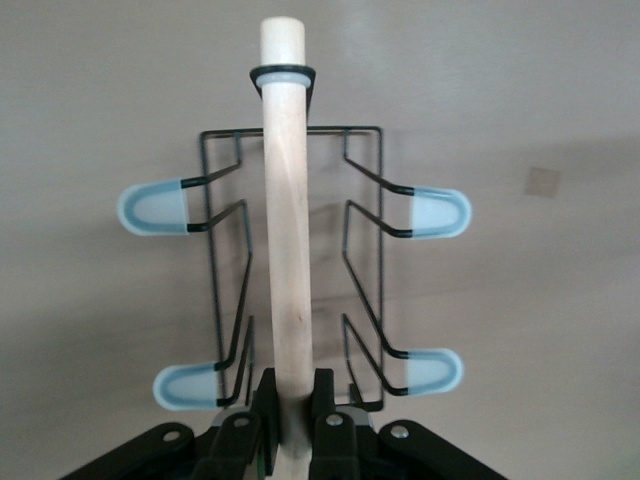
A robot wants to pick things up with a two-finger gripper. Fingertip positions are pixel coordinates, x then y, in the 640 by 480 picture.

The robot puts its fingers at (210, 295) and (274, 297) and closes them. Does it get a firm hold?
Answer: Yes

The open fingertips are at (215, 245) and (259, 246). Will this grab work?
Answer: No

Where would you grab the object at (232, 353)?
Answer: [[227, 291], [259, 295]]

